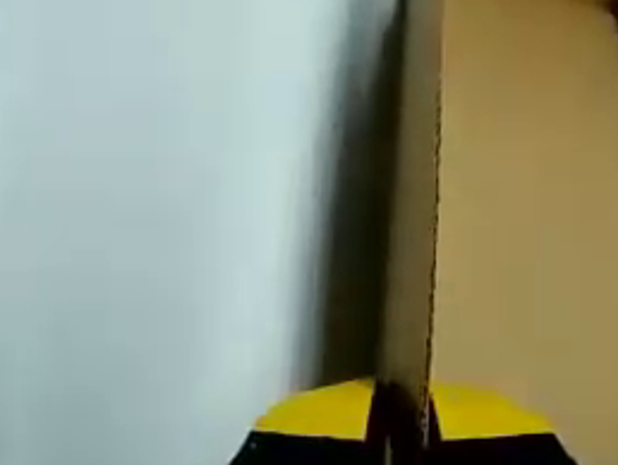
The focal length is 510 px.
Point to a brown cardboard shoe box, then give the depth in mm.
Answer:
[535, 195], 190 mm

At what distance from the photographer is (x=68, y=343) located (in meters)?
0.17

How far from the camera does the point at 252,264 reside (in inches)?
7.34

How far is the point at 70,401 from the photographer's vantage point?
6.53 inches

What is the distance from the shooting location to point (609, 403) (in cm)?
16.4

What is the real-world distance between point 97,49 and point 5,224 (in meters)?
0.09

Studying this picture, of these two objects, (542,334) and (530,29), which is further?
(530,29)

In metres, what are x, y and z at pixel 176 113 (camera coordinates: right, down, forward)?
(-0.057, -0.049, 0.206)

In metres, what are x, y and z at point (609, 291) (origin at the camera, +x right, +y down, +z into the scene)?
(0.119, 0.028, 0.177)

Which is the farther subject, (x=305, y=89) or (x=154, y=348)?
(x=305, y=89)

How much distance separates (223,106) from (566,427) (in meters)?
0.19

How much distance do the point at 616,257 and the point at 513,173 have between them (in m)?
0.06

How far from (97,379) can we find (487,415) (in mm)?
137

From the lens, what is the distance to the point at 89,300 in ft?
0.59

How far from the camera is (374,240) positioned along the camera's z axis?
0.19 m

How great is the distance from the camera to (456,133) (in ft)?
0.65

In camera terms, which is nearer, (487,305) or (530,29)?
(487,305)

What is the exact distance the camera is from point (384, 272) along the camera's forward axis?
18.1 centimetres

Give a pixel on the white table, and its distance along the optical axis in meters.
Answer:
(152,123), 0.204 meters
